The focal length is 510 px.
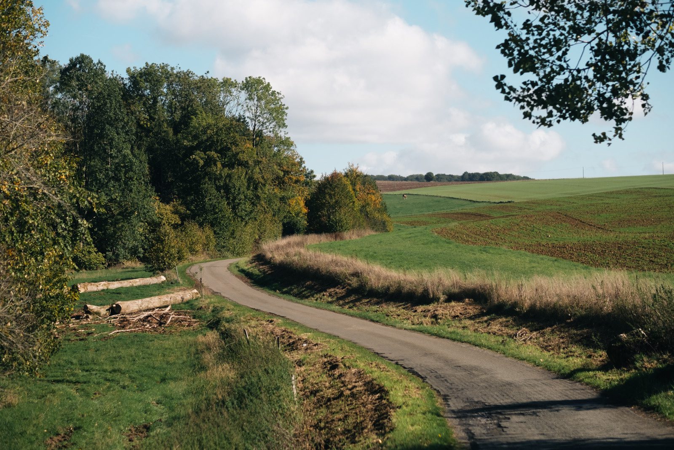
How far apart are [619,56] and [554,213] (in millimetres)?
57307

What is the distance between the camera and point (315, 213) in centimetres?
5800

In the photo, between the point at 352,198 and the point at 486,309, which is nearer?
the point at 486,309

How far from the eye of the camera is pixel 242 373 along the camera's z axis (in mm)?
15359

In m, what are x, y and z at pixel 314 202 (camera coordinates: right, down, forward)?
(-2.62, -2.60, 58.56)

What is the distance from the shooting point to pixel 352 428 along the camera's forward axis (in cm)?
1027

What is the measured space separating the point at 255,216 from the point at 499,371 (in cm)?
5181

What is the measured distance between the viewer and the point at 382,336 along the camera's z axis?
695 inches

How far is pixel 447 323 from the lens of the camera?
59.9 ft

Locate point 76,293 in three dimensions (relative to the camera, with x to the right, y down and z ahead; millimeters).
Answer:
(-7372, 1943, 14516)

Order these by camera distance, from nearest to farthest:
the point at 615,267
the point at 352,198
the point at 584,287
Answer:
the point at 584,287
the point at 615,267
the point at 352,198

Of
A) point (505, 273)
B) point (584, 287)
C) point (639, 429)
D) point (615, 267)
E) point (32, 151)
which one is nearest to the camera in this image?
point (639, 429)

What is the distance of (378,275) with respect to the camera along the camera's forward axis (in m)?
25.4

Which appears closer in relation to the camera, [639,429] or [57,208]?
[639,429]

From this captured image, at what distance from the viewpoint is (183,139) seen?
60.6 metres

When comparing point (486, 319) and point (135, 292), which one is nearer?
point (486, 319)

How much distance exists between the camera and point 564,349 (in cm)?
1349

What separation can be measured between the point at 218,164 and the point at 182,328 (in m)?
37.7

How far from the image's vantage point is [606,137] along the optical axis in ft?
28.9

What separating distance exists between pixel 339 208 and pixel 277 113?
20.7 metres

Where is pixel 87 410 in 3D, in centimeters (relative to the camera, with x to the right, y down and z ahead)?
(-625, 466, 1288)

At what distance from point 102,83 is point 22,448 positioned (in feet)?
151

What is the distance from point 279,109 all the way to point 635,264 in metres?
50.5
